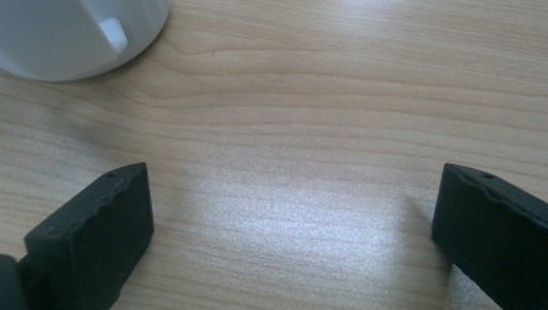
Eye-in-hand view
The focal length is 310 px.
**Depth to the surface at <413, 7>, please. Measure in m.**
0.152 metres or so.

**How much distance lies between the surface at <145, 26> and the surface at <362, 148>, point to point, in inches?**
3.8 inches

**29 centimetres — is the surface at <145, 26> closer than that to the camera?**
yes

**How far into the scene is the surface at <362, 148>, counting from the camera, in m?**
Maybe 0.115 metres.

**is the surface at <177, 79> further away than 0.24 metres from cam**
no

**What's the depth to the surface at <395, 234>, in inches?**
Looks like 4.0 inches.

